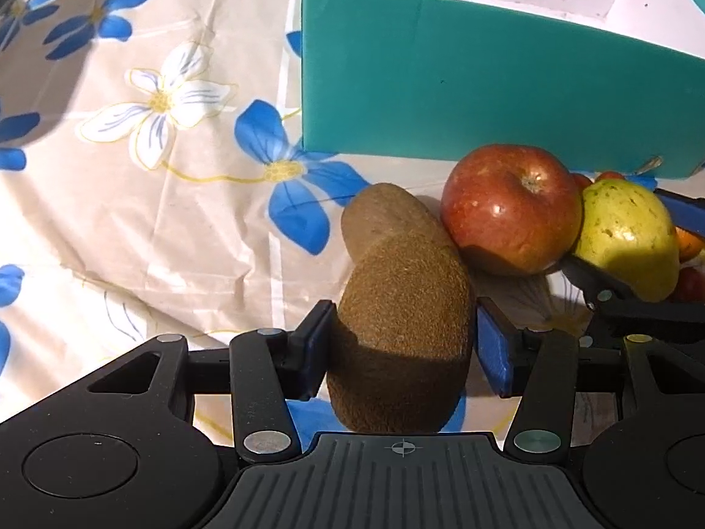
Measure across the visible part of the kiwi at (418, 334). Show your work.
Physical span ~ 4.0 cm
Endpoints: (332, 328), (472, 338)
Span in the image = sqrt((472 - 332)**2 + (338 - 328)**2) = 140 px
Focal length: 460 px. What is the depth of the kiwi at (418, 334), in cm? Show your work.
Distance = focal length * physical span / span in the image = 460 * 4.0 / 140 = 13.1 cm
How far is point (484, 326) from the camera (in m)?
0.125
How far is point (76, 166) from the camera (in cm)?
22.9
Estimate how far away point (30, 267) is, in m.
0.187
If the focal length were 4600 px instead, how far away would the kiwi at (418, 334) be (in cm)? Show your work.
Distance = focal length * physical span / span in the image = 4600 * 4.0 / 140 = 131.4 cm
